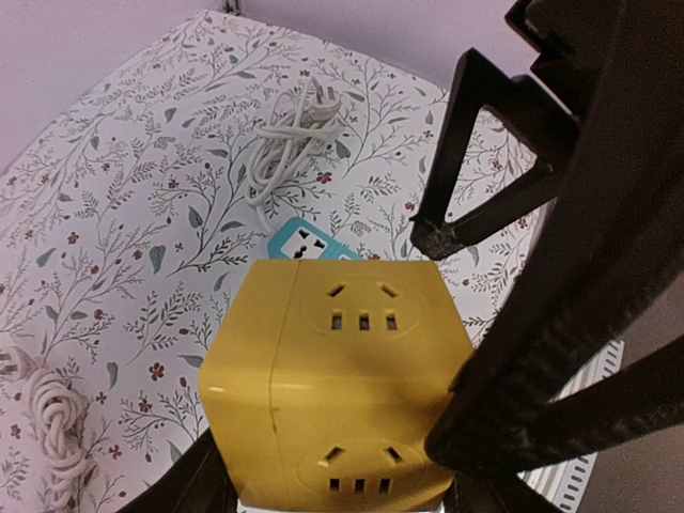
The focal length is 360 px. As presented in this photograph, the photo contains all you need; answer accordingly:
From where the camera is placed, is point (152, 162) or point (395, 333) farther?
point (152, 162)

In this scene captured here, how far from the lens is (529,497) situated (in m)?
0.053

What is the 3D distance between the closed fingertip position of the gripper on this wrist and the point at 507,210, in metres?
0.102

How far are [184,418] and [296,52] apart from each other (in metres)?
0.542

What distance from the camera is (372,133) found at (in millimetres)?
460

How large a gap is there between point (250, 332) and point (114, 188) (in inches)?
16.48

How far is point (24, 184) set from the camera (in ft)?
1.262

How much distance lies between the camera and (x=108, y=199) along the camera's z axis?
0.384m

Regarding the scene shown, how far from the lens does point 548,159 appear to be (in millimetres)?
120

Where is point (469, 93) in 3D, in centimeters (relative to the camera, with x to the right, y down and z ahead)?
(4.7, -5.6, 11.6)

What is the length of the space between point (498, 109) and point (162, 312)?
0.336m

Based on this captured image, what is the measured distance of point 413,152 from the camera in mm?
451

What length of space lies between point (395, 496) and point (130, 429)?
308 millimetres

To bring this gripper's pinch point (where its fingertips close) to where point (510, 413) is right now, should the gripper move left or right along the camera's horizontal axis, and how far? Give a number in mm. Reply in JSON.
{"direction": "right", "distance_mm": 21}

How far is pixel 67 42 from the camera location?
0.389m

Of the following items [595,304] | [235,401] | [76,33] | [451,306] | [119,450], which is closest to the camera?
[595,304]

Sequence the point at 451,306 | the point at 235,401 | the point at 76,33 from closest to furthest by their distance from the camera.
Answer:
the point at 235,401, the point at 451,306, the point at 76,33

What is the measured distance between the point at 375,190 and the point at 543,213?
22.7cm

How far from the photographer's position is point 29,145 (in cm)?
41.7

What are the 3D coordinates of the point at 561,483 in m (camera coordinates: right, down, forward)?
(0.231, 0.242, 0.276)

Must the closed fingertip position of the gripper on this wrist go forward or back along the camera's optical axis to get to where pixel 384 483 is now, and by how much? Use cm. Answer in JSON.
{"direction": "back", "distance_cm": 1.7}

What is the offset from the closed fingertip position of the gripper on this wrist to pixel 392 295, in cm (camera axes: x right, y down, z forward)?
(1.4, -4.1, 0.1)

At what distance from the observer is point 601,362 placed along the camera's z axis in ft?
1.108

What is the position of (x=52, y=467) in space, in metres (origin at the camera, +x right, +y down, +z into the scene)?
(-0.253, 0.192, 0.214)

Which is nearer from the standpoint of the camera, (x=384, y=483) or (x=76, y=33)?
(x=384, y=483)

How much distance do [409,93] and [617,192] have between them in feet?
1.769

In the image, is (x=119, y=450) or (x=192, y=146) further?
(x=192, y=146)
